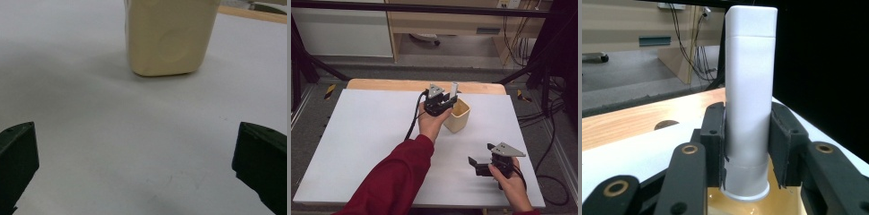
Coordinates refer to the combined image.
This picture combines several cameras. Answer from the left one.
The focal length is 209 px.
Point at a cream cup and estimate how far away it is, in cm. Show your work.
Pixel: (169, 36)
Endpoints: (126, 38), (209, 38)
Size in pixels = 209 - 126 = 83 px
Real size ≈ 8.2 cm
Distance from the camera = focal length * real size / size in pixels = 209 * 8.2 / 83 = 20.6 cm
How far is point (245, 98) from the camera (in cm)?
20.4
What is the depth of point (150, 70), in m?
0.22
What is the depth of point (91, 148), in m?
0.17
